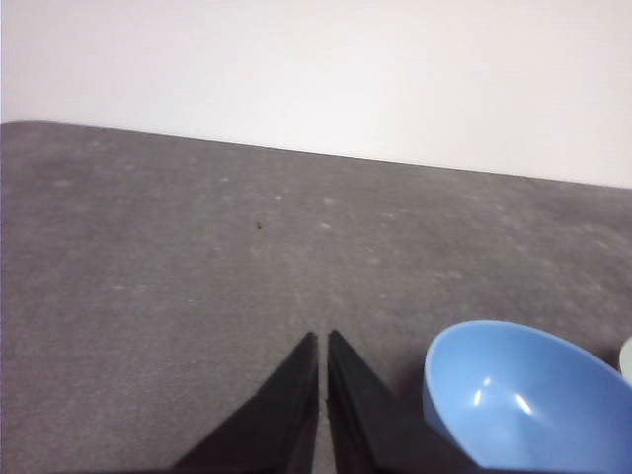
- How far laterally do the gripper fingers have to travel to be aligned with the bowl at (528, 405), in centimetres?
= 14.0 to the right
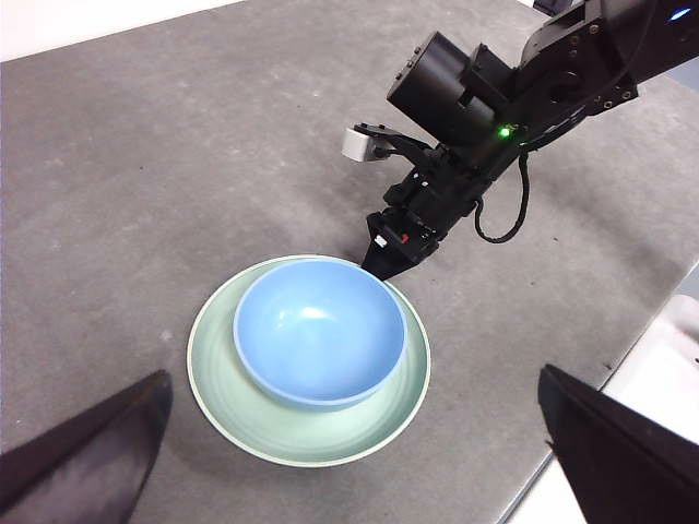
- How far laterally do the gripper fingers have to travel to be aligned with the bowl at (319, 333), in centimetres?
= 3.5 to the left
